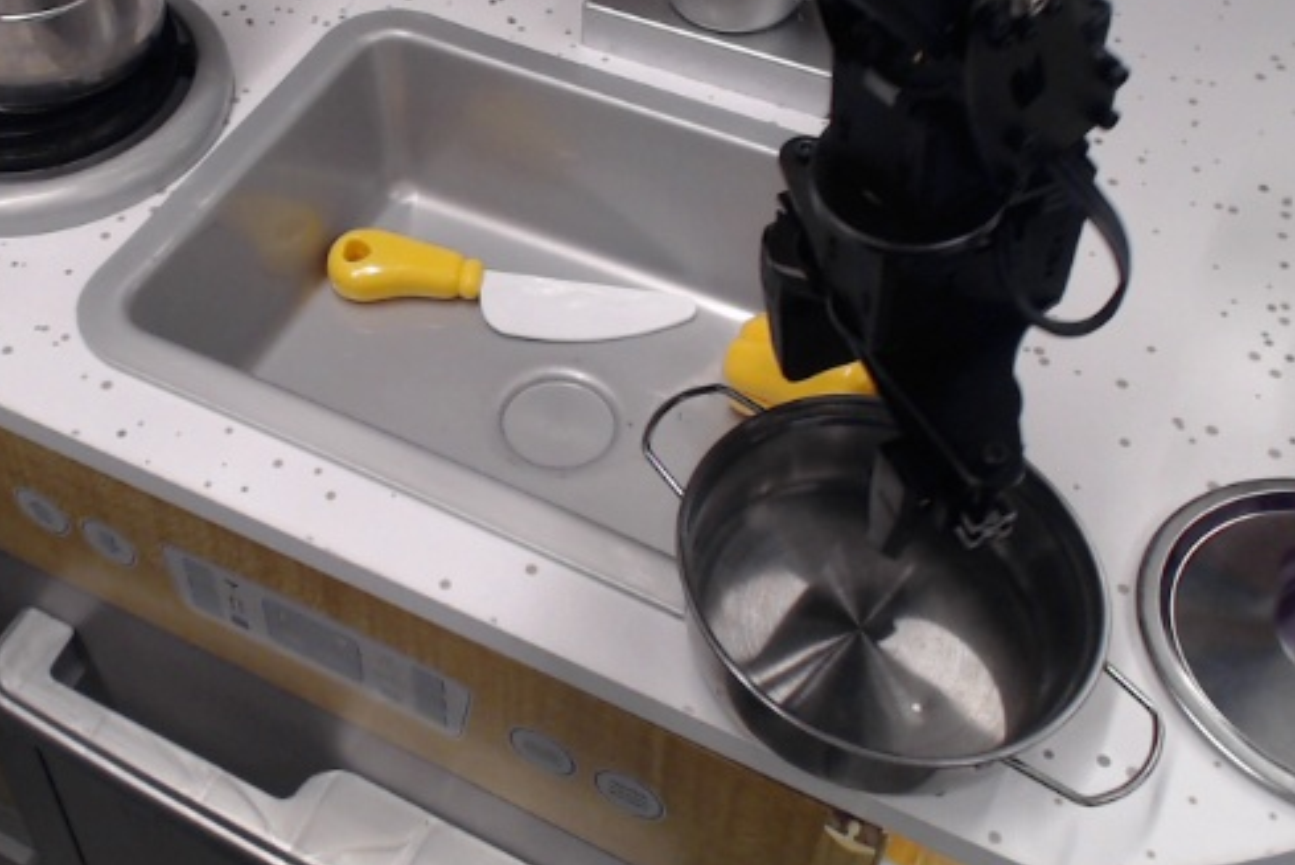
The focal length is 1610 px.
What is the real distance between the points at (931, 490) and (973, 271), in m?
0.050
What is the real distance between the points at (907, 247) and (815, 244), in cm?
5.9
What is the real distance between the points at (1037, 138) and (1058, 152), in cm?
1.3
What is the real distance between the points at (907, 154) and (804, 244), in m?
0.089
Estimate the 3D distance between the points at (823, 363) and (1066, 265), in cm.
9.3
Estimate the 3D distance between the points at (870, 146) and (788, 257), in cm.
8.2
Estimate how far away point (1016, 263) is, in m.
0.340
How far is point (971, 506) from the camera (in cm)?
34.9
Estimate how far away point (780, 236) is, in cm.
39.6
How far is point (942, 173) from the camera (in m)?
0.303
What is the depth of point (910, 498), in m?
0.353
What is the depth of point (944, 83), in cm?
29.6
